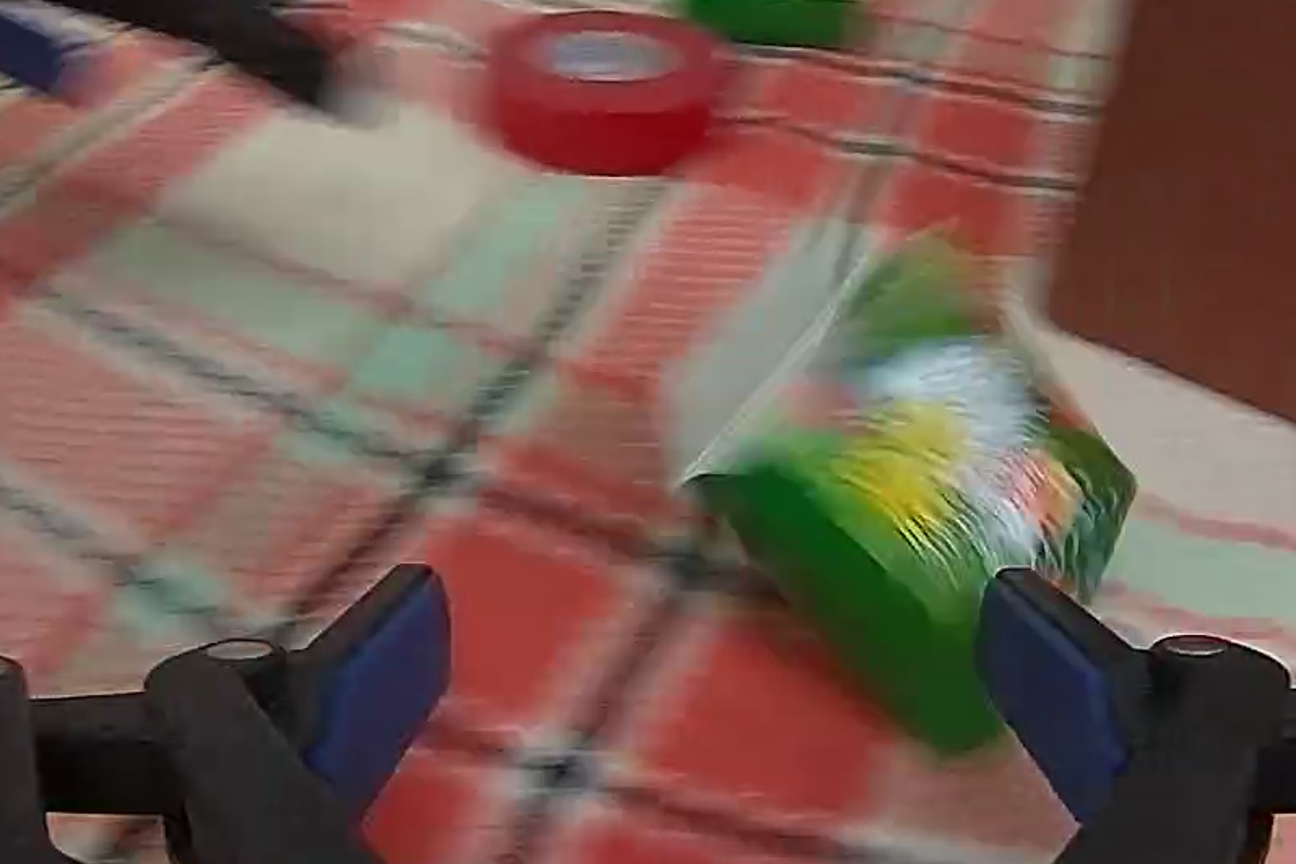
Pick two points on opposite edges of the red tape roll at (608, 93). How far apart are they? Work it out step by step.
True span ≈ 6.3 cm
Edges: (480, 85), (718, 102)
Span in the image = √((718 − 480)² + (102 − 85)²) = 239 px
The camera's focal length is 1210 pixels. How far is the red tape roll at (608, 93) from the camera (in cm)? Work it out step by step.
Distance = focal length × true span ÷ span in the image = 1210 × 6.3 ÷ 239 = 31.9 cm
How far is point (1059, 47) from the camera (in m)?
0.387
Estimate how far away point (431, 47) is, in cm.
35.3
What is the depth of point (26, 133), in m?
0.293
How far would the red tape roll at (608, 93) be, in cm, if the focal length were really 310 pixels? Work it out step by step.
Distance = focal length × true span ÷ span in the image = 310 × 6.3 ÷ 239 = 8.2 cm
